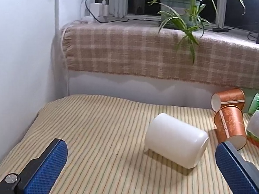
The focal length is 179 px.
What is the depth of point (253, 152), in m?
0.320
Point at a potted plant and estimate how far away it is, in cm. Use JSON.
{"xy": [180, 6], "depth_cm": 52.5}
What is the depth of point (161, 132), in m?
0.292
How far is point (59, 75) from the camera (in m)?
0.541
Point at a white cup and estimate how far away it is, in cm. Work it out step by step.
Position in the image: (176, 139)
Endpoints: (167, 159), (184, 122)
Span in the image = sqrt((184 - 167)**2 + (159 - 122)**2) = 41 px
Real span ~ 6.9 cm
Depth = focal length * real span / span in the image = 179 * 6.9 / 41 = 30.1 cm
